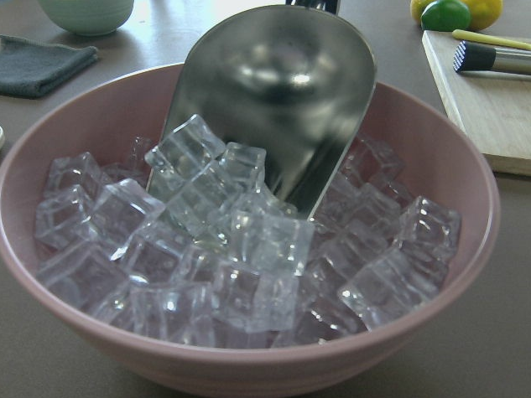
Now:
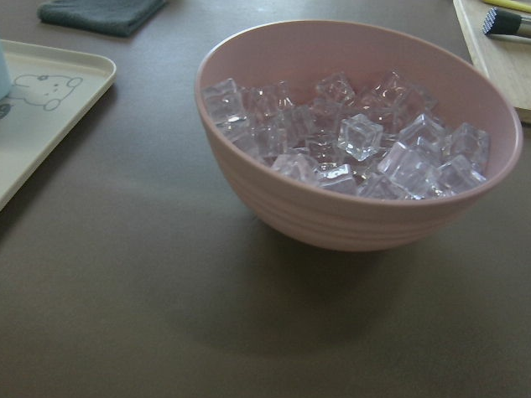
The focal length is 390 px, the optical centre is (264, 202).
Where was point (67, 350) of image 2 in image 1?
out of view
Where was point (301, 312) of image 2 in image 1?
out of view
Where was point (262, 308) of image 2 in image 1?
out of view
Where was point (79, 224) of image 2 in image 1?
out of view
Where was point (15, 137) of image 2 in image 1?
out of view
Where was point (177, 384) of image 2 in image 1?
out of view
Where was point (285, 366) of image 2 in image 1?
out of view
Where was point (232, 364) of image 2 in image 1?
out of view
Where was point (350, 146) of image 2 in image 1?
moved
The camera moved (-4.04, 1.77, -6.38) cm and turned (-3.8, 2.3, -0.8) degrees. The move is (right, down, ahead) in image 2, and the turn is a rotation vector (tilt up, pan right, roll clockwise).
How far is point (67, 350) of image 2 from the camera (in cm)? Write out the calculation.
Match in image 1: out of view, so can't triangulate
Estimated depth ≈ 21.7 cm
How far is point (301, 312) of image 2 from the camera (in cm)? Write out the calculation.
Match in image 1: out of view, so can't triangulate
Estimated depth ≈ 24.3 cm
